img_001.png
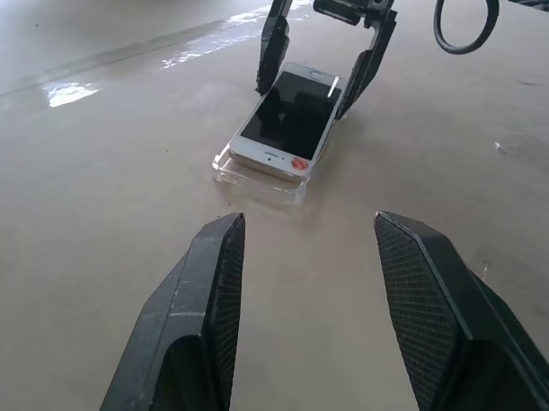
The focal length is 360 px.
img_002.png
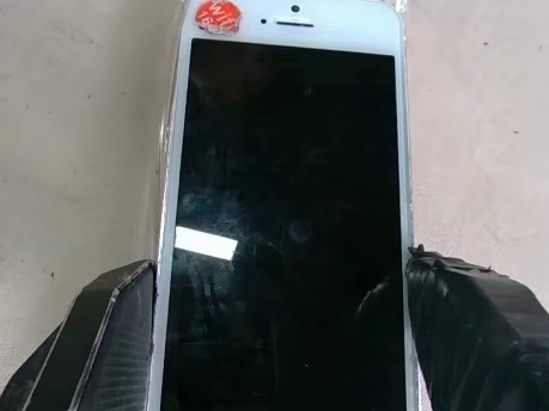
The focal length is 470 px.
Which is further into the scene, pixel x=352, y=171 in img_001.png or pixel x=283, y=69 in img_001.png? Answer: pixel x=283, y=69 in img_001.png
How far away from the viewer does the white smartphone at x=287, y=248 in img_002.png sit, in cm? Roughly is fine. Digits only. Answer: 10
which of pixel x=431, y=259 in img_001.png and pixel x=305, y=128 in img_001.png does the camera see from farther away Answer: pixel x=305, y=128 in img_001.png
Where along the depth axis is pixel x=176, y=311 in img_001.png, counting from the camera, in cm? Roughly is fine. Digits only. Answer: 6
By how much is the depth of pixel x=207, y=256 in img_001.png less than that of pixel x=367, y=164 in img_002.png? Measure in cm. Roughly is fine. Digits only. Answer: 4
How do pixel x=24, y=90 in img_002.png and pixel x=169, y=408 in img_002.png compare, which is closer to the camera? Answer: pixel x=169, y=408 in img_002.png
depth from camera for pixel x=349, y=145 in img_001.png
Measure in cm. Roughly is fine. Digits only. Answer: 25
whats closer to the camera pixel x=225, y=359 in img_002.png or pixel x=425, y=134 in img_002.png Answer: pixel x=225, y=359 in img_002.png
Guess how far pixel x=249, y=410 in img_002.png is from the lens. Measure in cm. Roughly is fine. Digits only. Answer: 9
